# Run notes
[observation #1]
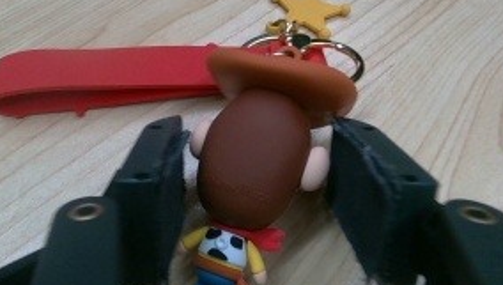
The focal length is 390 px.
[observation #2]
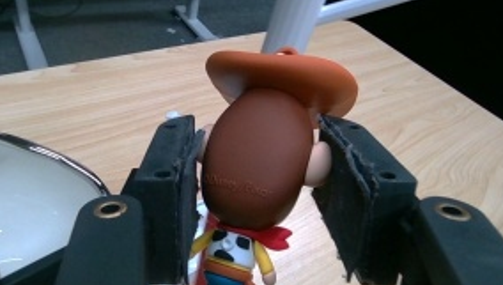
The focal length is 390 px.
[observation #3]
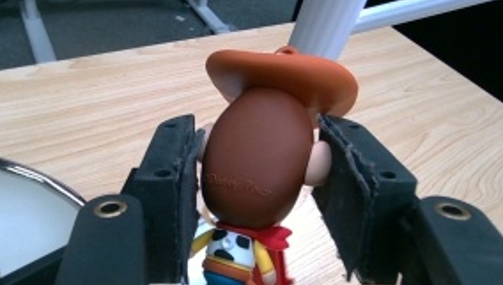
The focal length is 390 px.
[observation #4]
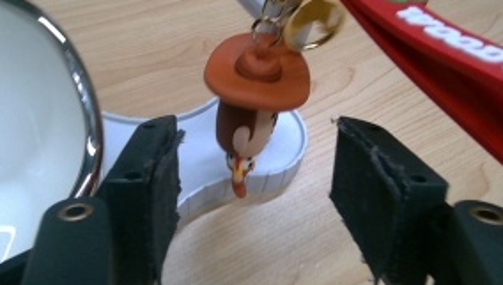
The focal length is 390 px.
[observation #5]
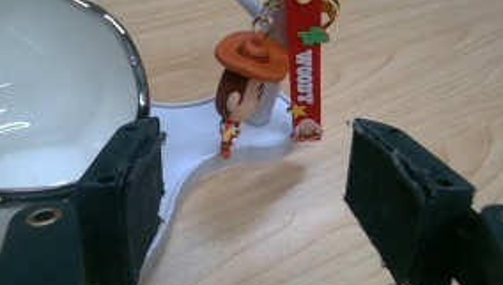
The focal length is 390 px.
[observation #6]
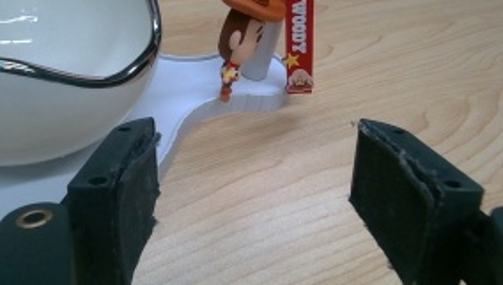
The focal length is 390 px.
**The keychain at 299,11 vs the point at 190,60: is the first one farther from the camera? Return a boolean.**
False

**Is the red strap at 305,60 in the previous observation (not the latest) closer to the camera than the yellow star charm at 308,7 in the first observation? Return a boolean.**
False

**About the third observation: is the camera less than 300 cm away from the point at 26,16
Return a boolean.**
True

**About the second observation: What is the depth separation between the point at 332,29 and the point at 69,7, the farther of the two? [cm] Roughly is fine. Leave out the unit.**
120

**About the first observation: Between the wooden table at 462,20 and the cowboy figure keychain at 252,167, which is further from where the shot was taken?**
wooden table

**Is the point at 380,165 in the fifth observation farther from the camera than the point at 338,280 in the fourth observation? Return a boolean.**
False

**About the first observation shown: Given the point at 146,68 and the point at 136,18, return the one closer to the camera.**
point at 146,68

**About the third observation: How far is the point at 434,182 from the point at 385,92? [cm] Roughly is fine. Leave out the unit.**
13

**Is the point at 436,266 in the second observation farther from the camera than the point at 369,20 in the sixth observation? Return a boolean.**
False

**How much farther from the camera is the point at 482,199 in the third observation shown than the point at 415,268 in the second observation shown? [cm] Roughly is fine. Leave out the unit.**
31

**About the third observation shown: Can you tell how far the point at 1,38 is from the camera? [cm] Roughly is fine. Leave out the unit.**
145

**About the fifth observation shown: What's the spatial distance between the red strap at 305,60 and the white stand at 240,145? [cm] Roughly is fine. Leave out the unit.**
7

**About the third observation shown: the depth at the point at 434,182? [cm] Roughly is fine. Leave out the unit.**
38

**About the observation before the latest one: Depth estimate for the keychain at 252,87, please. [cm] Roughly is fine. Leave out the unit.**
19

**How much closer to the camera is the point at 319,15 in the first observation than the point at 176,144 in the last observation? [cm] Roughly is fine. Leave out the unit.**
8

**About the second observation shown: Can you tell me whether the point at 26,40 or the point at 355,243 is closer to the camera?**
point at 355,243

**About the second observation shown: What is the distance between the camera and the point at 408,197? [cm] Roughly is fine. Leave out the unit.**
7

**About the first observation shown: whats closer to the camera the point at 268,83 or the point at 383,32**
point at 268,83

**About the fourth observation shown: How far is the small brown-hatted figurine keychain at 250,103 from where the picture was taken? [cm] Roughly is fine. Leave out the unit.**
12

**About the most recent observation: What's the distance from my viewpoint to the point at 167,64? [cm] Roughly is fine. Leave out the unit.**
26

